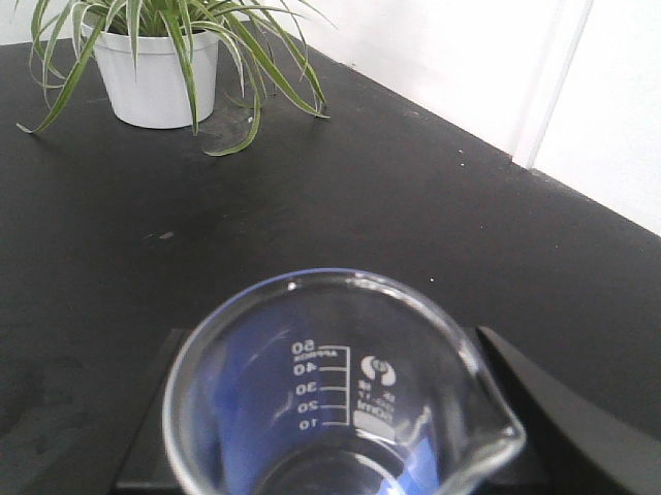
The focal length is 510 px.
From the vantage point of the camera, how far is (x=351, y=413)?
126 mm

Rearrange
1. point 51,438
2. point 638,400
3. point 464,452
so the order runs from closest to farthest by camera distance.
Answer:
point 464,452
point 51,438
point 638,400

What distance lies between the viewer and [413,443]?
0.387 ft

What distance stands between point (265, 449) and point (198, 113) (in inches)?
26.13

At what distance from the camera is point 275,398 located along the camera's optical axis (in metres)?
0.12

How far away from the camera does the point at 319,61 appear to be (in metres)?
1.01

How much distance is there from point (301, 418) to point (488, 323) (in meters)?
0.41

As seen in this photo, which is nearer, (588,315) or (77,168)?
(588,315)

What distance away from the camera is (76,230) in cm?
54.7

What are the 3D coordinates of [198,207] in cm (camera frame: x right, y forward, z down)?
(-15.4, 60.4, -2.5)

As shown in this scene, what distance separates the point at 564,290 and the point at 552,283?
0.046 ft

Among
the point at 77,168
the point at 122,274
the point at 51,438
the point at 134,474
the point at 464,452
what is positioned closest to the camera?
the point at 134,474

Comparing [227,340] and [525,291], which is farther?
[525,291]

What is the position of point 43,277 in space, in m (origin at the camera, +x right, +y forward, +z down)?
(-0.270, 0.488, 0.046)

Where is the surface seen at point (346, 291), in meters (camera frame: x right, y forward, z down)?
(0.004, 0.121, 0.015)

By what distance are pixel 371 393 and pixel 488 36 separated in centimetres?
71.8

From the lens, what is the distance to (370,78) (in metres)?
0.95

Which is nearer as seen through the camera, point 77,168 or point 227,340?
point 227,340

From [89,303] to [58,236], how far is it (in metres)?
0.11

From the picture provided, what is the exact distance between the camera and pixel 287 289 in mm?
120

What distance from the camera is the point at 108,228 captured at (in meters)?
0.56

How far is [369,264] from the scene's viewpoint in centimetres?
54.4

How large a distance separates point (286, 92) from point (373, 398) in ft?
2.25
